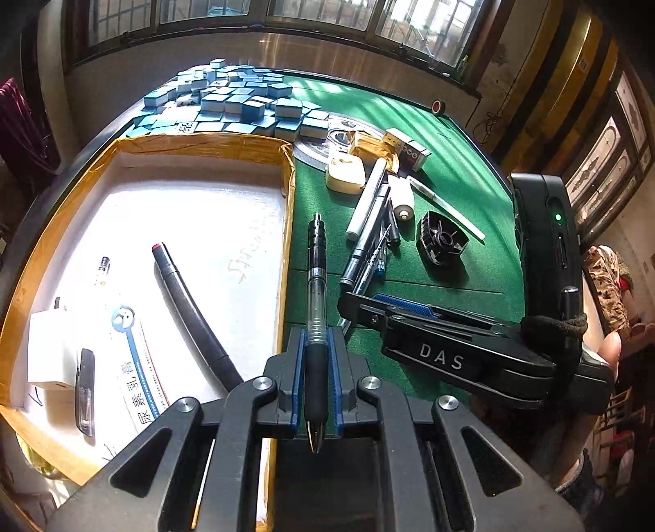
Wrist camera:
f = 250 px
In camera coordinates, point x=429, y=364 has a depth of 9.1 cm.
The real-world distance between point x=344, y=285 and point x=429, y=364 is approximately 12.0 cm.
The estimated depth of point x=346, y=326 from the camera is 19.3 cm.
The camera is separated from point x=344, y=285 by 20.6 cm.
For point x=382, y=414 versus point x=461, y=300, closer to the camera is point x=382, y=414.
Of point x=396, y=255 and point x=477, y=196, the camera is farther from point x=477, y=196.
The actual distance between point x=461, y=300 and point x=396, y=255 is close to 8.8 cm.
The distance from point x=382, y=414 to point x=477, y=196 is 44.8 cm.
